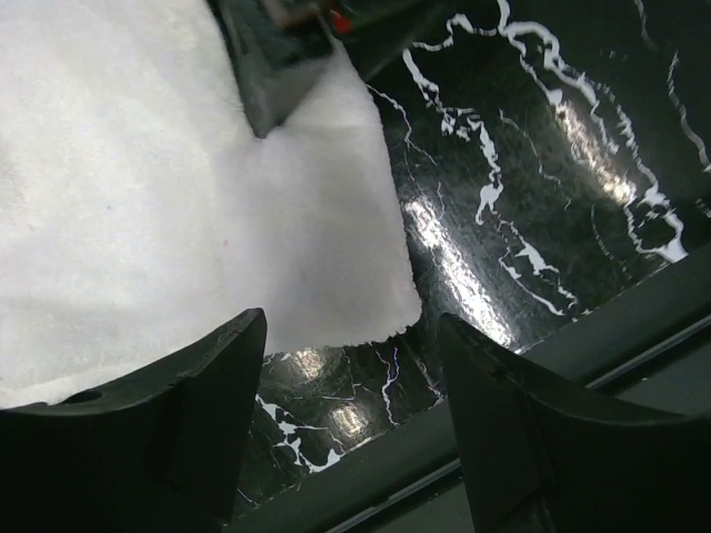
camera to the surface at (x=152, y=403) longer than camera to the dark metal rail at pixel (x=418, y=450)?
no
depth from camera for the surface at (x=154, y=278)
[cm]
about 20.9 centimeters
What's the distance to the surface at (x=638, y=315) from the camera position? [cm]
about 22.0 centimeters
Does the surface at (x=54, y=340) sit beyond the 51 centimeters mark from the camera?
no
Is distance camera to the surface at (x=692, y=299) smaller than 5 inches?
no
